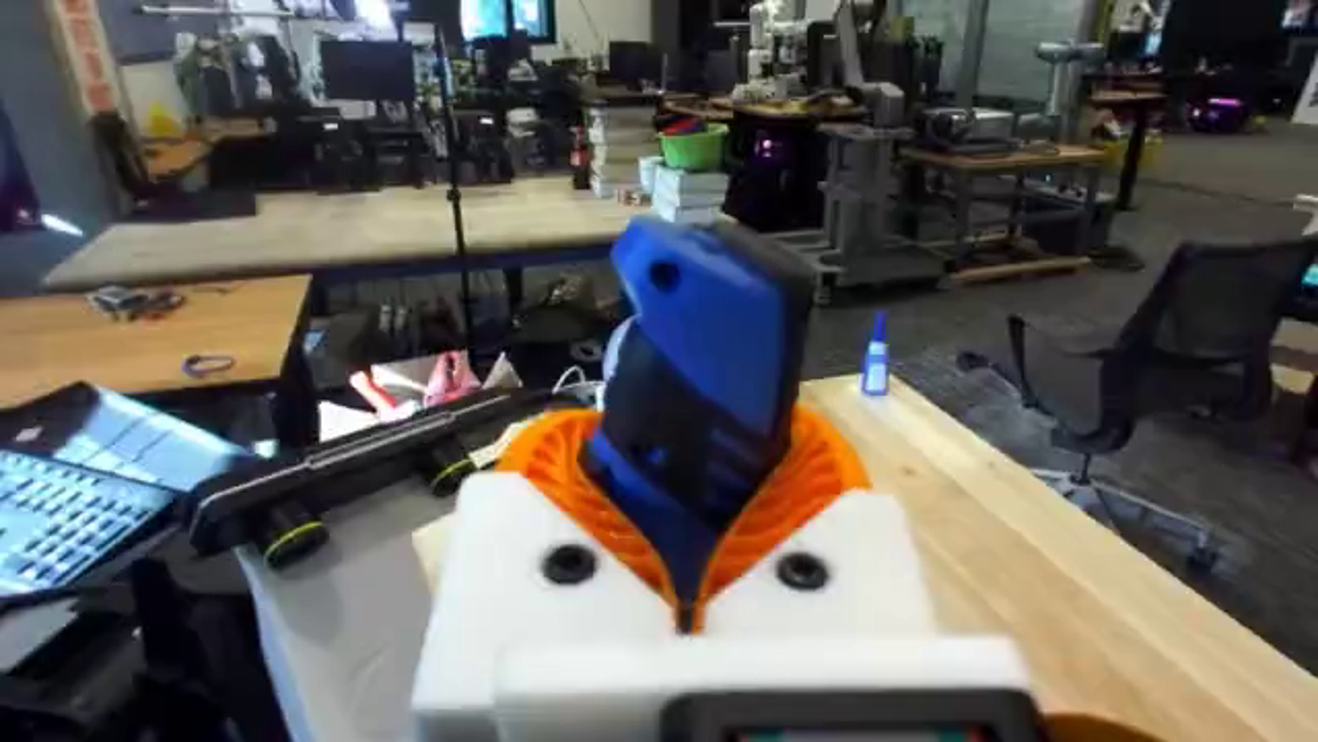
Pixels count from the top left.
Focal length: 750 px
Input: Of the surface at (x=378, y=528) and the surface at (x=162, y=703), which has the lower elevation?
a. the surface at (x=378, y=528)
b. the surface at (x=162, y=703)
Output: b
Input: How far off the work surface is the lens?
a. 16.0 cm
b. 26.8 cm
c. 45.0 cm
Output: c
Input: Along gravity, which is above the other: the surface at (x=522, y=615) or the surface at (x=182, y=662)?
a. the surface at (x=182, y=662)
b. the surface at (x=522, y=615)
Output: b
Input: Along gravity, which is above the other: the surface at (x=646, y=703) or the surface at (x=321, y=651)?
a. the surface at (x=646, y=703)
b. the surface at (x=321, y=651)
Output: a
